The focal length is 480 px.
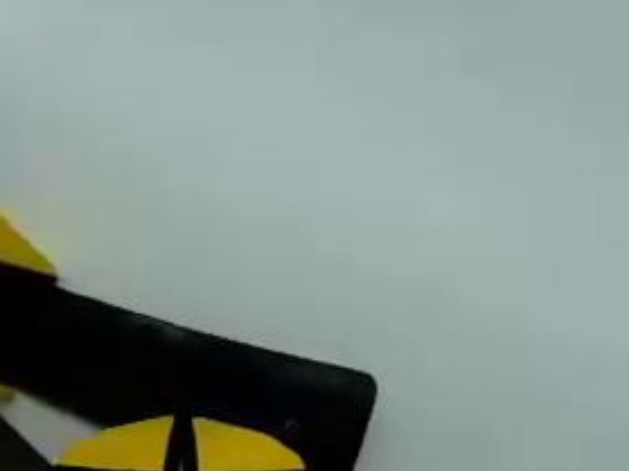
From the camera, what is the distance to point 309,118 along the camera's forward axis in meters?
0.172

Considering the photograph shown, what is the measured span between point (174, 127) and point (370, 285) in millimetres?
94

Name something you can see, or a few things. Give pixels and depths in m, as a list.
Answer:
- remote control (174, 377): 0.134 m

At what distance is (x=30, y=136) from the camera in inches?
6.92

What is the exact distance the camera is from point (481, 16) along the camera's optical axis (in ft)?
0.603

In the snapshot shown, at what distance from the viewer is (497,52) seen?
178 mm

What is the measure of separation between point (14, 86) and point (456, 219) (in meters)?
0.203

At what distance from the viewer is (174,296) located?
153 mm

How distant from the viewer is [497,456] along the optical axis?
0.133m

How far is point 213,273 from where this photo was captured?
15.5cm

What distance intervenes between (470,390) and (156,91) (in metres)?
0.162

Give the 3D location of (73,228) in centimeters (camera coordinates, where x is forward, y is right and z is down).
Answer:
(16.2, -9.0, -0.1)

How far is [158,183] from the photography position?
0.166m

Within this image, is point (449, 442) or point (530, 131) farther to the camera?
point (530, 131)

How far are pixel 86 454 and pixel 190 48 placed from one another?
6.45 inches

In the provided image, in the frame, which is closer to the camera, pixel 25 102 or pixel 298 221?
pixel 298 221

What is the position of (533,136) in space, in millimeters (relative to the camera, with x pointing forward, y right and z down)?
(166, 85, -34)

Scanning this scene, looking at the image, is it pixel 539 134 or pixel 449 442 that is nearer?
pixel 449 442
